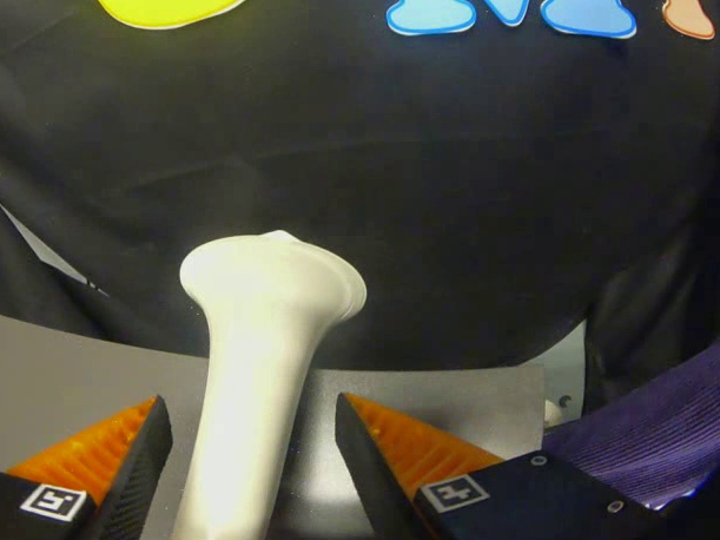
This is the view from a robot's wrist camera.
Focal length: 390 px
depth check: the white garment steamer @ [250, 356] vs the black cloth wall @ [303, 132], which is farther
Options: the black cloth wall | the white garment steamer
the black cloth wall
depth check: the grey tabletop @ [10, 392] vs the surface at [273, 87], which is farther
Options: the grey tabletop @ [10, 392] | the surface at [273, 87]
the surface at [273, 87]
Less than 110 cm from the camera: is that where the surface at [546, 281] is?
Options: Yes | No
Yes
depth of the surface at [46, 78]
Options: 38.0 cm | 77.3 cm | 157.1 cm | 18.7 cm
38.0 cm
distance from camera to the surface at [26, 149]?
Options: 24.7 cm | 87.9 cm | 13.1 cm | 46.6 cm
46.6 cm
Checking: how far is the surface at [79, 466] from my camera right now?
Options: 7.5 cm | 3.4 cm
7.5 cm
